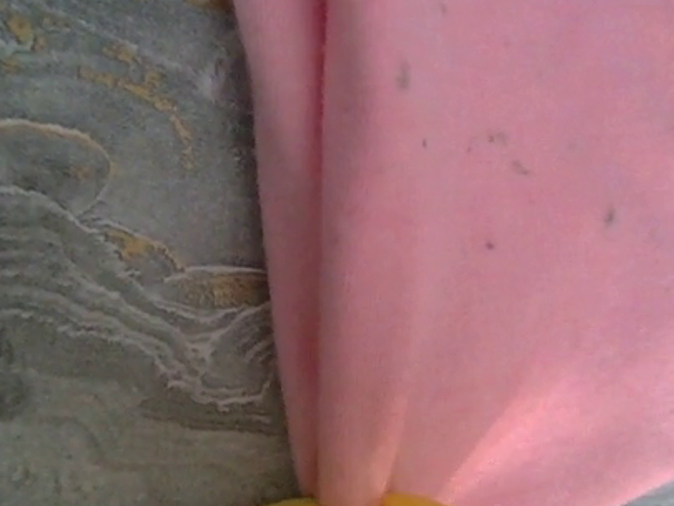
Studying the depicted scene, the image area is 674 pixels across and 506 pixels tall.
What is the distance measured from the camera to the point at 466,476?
9.6 centimetres

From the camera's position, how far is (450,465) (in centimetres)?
9.3

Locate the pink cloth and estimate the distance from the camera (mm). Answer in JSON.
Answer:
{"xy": [551, 185], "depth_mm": 99}

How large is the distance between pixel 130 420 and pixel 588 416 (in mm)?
72

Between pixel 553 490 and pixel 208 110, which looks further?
pixel 553 490

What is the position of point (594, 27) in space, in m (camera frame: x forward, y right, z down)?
(0.103, 0.040, -0.035)

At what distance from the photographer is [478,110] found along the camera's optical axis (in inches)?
3.61

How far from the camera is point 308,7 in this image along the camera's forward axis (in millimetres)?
79

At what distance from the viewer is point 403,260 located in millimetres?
83

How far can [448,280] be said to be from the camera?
89mm

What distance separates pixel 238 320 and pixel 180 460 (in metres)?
0.019

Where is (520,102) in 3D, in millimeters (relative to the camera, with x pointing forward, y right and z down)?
(96, 27, -22)

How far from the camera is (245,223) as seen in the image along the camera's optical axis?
8.5cm

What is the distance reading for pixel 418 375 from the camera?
0.087 m

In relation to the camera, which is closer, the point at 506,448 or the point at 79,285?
the point at 79,285

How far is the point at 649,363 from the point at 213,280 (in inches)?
3.00

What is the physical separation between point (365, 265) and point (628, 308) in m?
0.053
